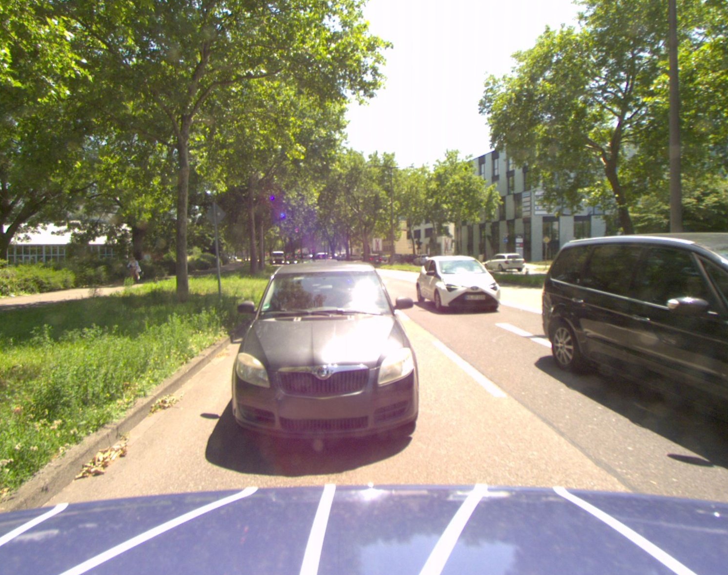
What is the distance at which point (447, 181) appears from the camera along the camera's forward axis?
58954mm

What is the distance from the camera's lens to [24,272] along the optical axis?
18162 mm

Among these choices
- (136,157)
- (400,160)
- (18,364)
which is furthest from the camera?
(400,160)

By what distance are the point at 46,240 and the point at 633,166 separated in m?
59.6

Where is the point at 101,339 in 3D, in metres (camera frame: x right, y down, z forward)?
(-4.29, 0.84, 7.03)

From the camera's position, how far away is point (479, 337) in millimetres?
9035

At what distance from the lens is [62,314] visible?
11356 mm

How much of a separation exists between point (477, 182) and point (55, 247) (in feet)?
183

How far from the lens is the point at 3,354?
263 inches

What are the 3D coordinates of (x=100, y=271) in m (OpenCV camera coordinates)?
(-14.43, -0.87, 23.45)

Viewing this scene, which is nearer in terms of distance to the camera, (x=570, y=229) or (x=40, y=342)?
(x=40, y=342)

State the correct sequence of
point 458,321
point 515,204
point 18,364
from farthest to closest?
point 515,204
point 458,321
point 18,364

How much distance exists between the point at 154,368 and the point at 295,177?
25368mm

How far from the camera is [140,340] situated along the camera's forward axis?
24.9 feet

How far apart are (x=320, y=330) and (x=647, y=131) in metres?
27.2

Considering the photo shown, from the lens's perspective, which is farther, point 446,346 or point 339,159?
point 339,159

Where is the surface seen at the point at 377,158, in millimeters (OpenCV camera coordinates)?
(1568, -16343, 56023)

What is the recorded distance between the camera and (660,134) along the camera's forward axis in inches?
769

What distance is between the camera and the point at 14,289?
1662 cm

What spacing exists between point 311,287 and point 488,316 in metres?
8.07

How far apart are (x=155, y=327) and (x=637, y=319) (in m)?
8.21

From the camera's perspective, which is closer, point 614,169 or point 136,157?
point 136,157

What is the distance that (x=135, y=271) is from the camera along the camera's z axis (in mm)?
23677
